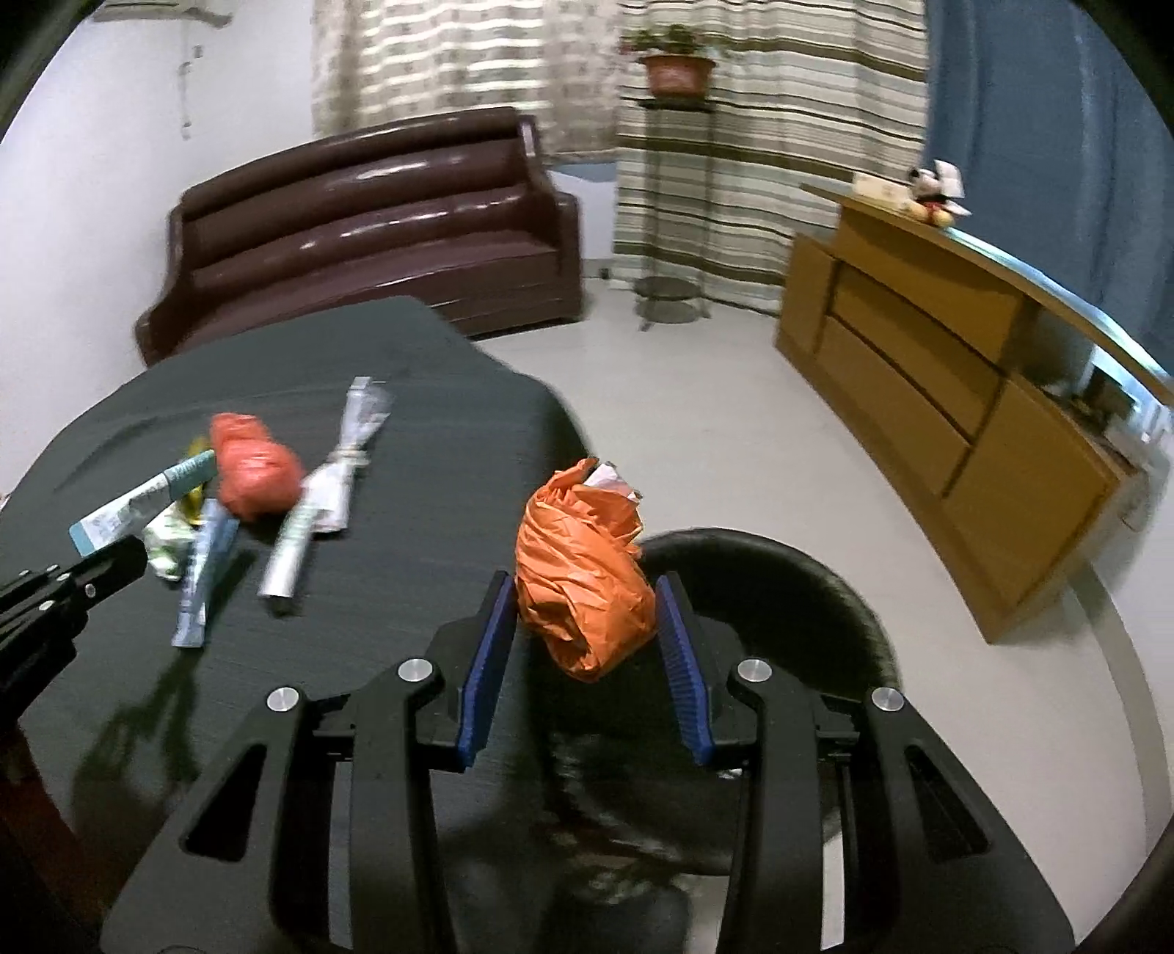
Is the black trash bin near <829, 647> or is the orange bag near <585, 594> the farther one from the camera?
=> The black trash bin.
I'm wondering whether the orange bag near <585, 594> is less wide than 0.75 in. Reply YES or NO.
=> NO.
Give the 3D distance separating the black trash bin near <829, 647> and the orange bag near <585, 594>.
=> 27.1 cm.
